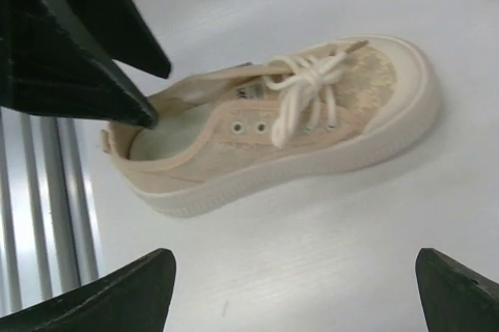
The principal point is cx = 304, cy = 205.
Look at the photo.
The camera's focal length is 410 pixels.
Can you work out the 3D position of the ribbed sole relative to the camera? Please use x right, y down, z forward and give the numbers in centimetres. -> (4.6, -4.0, 29.4)
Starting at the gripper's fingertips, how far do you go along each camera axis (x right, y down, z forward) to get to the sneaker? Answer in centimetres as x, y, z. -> (2.6, -8.6, 12.2)
